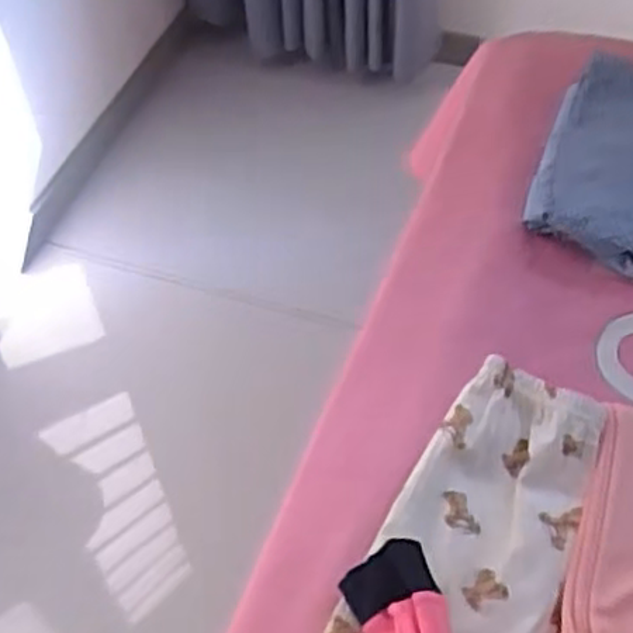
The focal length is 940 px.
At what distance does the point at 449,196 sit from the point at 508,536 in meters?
0.350

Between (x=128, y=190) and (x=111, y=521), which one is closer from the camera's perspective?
(x=128, y=190)

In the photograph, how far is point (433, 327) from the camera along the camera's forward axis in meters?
0.828

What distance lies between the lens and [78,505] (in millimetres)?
1849

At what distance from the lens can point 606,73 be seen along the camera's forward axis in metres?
0.948

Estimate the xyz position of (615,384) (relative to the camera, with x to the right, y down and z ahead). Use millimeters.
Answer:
(245, 56, 767)

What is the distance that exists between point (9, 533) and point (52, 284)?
0.442 meters

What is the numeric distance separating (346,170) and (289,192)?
3.97 inches

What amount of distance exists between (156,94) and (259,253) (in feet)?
0.979

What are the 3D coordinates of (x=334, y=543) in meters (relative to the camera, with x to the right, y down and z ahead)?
(0.013, 0.165, 0.673)

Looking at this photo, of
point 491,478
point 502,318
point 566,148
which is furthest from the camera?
point 566,148

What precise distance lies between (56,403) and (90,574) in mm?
490

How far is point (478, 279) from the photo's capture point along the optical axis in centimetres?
84.5

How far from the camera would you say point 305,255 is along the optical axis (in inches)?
62.00

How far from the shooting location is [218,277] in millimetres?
1575

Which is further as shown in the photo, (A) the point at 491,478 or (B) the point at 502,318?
(B) the point at 502,318

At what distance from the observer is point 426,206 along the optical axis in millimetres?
904

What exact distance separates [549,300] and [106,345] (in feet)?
3.668

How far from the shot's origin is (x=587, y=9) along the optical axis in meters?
1.323

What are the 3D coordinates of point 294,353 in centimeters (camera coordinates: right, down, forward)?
(-4.0, 7.0, 173.7)

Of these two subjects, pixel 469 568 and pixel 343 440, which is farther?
pixel 343 440

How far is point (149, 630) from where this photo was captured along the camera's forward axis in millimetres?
2472

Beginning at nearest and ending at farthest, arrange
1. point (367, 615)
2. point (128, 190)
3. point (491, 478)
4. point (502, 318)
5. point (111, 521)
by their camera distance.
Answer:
point (367, 615) < point (491, 478) < point (502, 318) < point (128, 190) < point (111, 521)
